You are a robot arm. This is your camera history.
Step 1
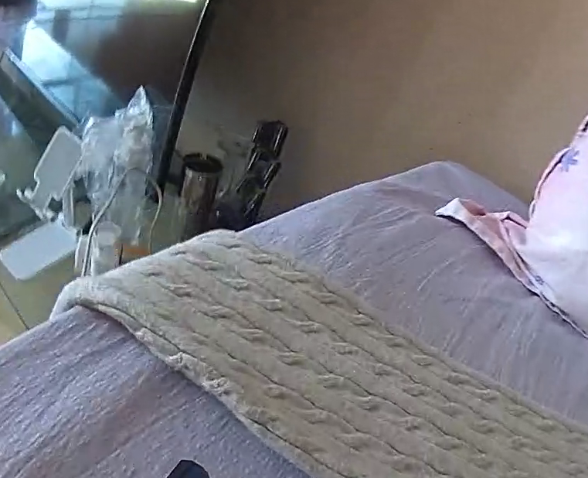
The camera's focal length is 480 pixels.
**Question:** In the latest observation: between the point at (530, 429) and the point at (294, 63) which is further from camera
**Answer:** The point at (294, 63)

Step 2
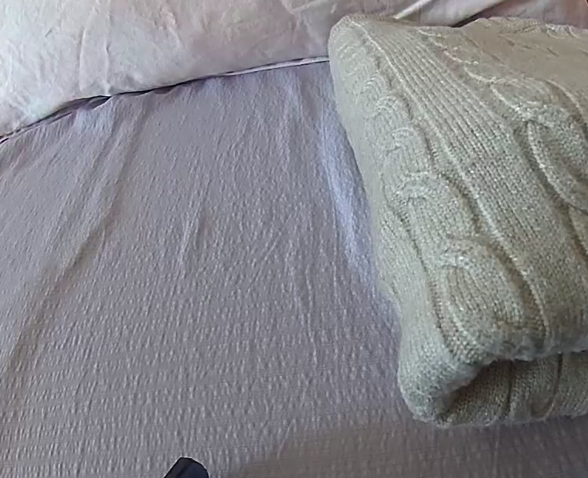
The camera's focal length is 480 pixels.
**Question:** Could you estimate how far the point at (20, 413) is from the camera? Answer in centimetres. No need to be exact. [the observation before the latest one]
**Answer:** 15 centimeters

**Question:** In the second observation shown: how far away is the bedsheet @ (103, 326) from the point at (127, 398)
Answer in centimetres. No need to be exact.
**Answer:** 3 centimeters

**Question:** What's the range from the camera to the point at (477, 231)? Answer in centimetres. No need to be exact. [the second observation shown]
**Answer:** 8 centimeters

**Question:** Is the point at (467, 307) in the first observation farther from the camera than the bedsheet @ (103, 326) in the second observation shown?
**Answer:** Yes

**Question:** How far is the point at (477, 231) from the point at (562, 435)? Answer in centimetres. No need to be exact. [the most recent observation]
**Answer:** 6 centimeters

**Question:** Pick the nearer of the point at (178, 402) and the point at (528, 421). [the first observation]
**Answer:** The point at (178, 402)

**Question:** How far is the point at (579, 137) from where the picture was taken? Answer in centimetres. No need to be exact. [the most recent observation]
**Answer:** 8 centimeters

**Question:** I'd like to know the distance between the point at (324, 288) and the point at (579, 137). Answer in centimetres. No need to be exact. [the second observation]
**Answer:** 9 centimeters

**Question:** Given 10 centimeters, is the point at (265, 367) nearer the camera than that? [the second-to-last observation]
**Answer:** No

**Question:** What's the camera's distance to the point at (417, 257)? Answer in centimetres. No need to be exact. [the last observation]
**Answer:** 9 centimeters

